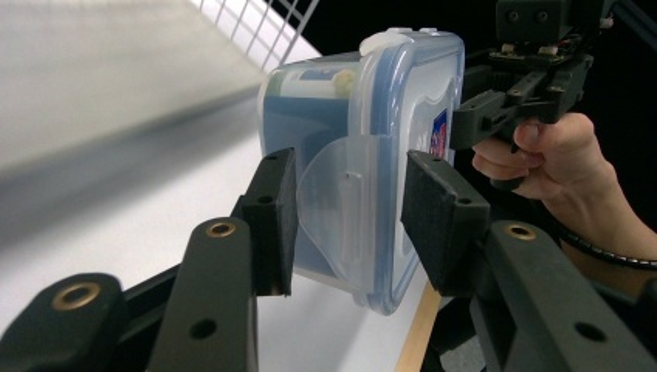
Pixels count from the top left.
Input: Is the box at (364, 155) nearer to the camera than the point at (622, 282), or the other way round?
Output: I'd say the box at (364, 155).
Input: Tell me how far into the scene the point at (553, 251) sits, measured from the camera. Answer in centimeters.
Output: It's 6.7 cm away.
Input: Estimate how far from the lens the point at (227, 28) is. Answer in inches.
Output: Looks like 16.0 in.
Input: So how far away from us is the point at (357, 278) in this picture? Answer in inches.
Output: 5.5 in.
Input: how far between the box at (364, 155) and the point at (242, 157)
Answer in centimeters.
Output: Looks like 21.1 cm.
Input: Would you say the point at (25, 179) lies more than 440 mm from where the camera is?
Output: no
